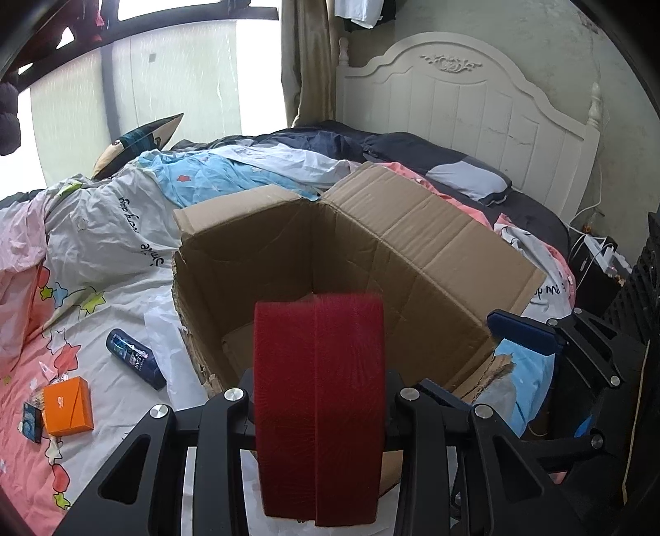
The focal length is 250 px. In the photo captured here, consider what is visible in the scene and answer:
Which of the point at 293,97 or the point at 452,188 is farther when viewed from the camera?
the point at 293,97

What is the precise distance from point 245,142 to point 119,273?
1.931ft

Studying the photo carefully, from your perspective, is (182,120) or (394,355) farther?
(182,120)

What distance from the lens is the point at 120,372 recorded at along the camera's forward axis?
265 millimetres

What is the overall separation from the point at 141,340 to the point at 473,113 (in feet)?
4.364

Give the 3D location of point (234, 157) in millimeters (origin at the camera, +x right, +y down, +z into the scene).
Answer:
(-242, -351, 622)

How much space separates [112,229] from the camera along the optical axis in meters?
0.376

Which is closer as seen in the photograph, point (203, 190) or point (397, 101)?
point (203, 190)

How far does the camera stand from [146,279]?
401mm

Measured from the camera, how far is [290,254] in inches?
12.33

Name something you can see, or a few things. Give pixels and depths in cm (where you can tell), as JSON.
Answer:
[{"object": "orange box", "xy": [68, 406]}, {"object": "red box", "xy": [318, 412], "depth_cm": 6.4}, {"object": "white headboard", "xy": [474, 116], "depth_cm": 77.4}, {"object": "small blue packet", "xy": [33, 427]}, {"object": "dark blue bottle", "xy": [136, 359], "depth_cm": 25.8}]

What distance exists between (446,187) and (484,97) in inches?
21.79

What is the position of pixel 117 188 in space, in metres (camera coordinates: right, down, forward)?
(-0.463, -0.214, 0.411)

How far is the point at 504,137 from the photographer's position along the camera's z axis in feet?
2.381

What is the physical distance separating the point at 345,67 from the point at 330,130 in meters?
0.471

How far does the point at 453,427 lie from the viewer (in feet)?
0.205

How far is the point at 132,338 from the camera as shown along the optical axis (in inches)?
11.26

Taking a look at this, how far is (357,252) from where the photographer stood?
0.259 m
